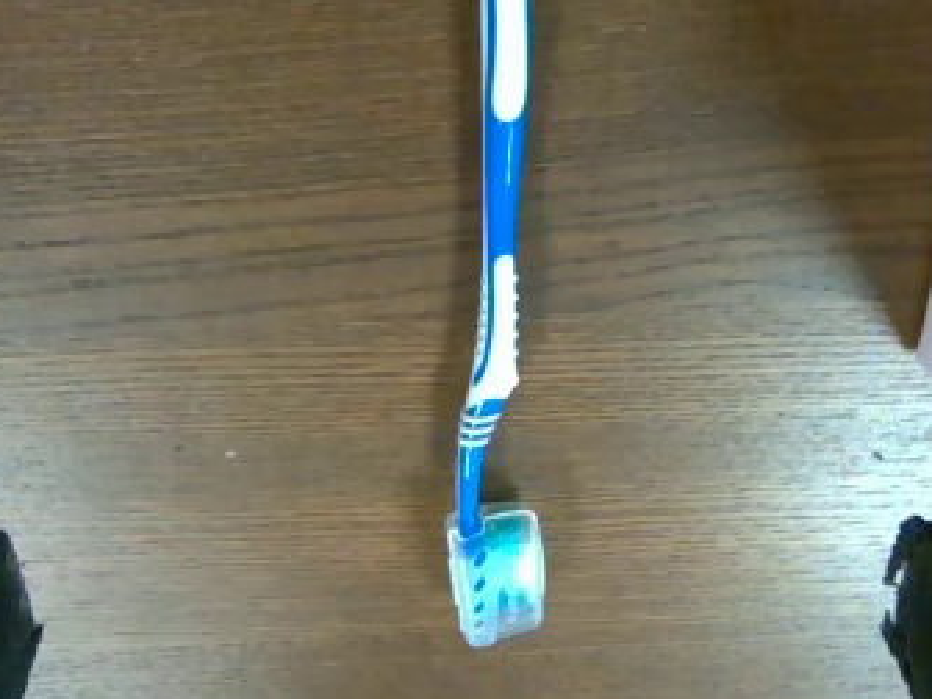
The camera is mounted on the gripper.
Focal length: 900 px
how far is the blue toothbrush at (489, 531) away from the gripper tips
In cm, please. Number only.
14.3
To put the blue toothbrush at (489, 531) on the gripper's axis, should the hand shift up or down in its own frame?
down
